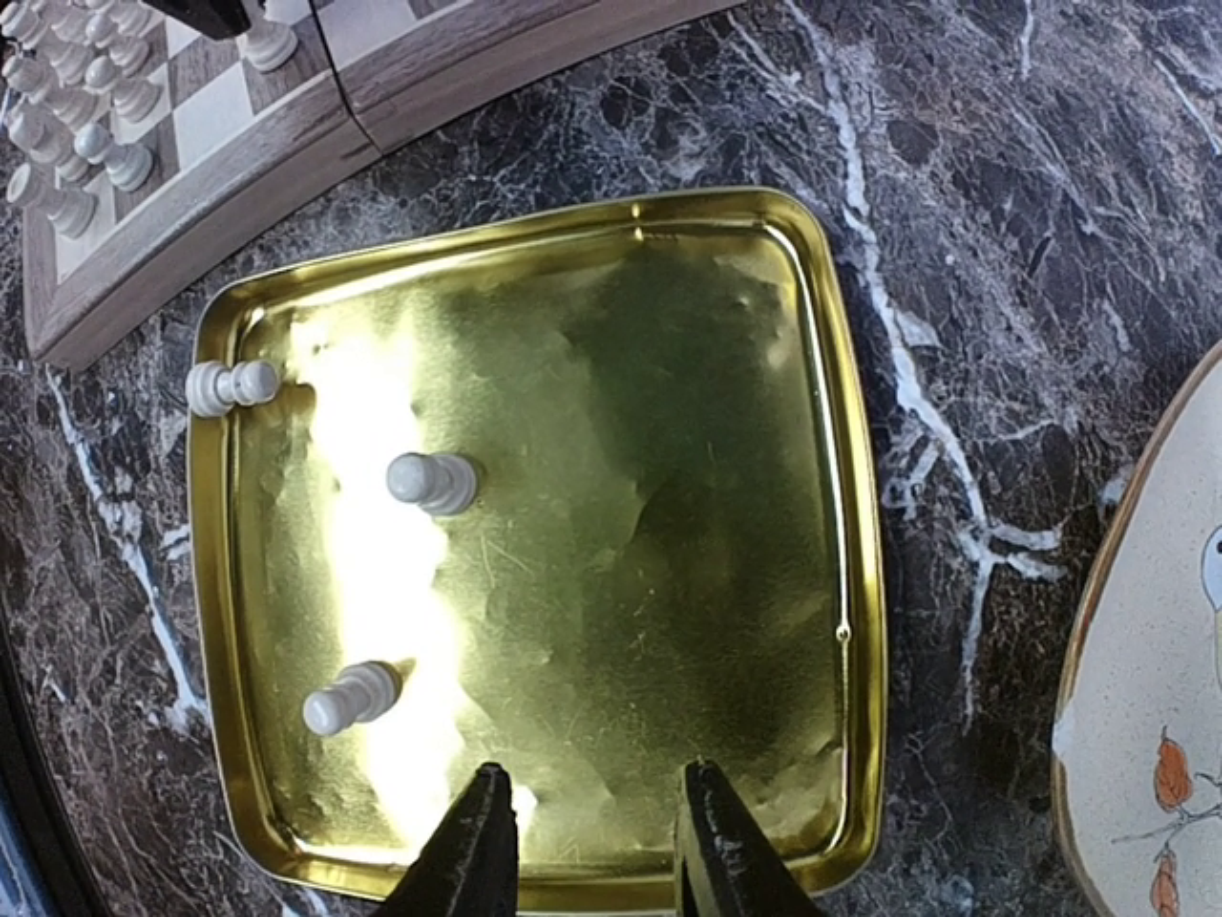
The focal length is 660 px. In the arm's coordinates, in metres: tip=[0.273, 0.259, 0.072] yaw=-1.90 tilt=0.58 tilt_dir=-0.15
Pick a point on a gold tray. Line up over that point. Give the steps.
Gold tray: pixel (652, 597)
Going straight down, the gripper lands at: (624, 705)
Gap right in the image ≈ 0.006 m
Gap up in the image ≈ 0.028 m
Image right, in the arm's axes = (cos(yaw), sin(yaw)) = (cos(-1.90), sin(-1.90)) = (-0.323, -0.946)
Image up, in the arm's axes = (-sin(yaw), cos(yaw)) = (0.946, -0.323)
Move = gap right × image right + gap up × image up = 0.006 × (-0.323, -0.946) + 0.028 × (0.946, -0.323) = (0.025, -0.015) m
New position = tip + move = (0.273, 0.259) + (0.025, -0.015) = (0.298, 0.244) m
Distance to move = √(0.025² + (-0.015)²) = 0.029 m
Lined up already (within 0.02 m)? 0.029 ≥ 0.02, so no
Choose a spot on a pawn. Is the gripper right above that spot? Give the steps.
Pawn: pixel (218, 386)
Going straight down, the gripper lands at: (624, 705)
Gap right in the image ≈ -0.110 m
Gap up in the image ≈ 0.081 m
Image right, in the arm's axes = (cos(yaw), sin(yaw)) = (cos(-1.90), sin(-1.90)) = (-0.323, -0.946)
Image up, in the arm's axes = (-sin(yaw), cos(yaw)) = (0.946, -0.323)
Move = gap right × image right + gap up × image up = -0.110 × (-0.323, -0.946) + 0.081 × (0.946, -0.323) = (0.112, 0.078) m
New position = tip + move = (0.273, 0.259) + (0.112, 0.078) = (0.385, 0.337) m
Distance to move = √(0.112² + 0.078²) = 0.136 m
Lined up (within 0.02 m)? 0.136 ≥ 0.02, so no
